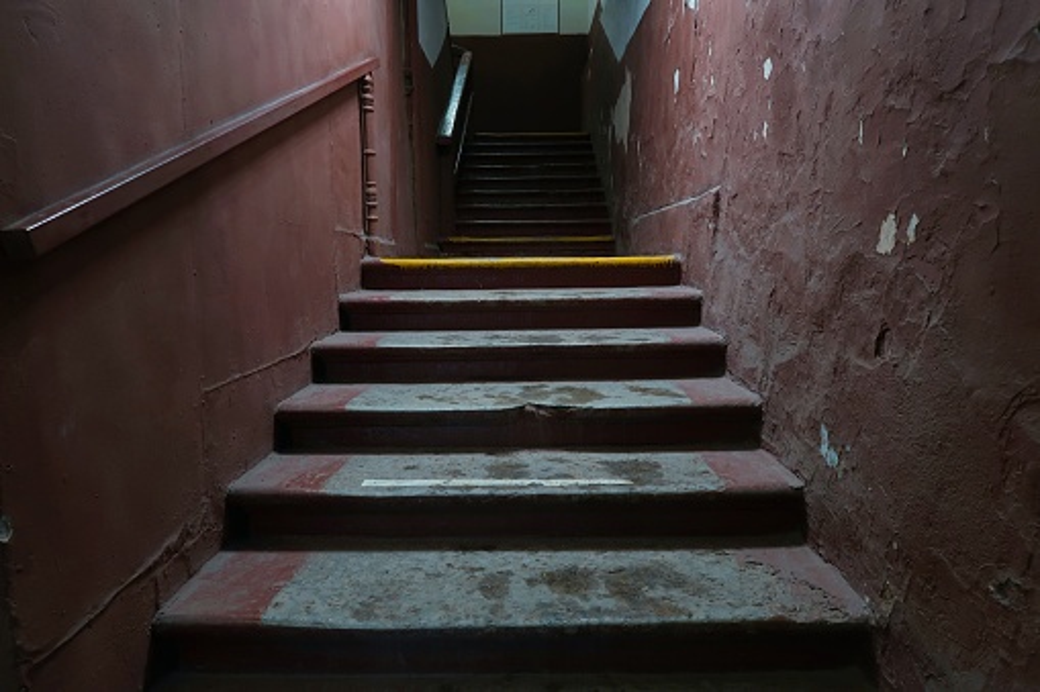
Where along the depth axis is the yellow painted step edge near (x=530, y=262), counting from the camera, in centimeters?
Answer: about 318 cm
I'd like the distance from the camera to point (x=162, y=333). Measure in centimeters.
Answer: about 176 cm
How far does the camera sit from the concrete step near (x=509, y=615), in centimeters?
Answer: about 172 cm
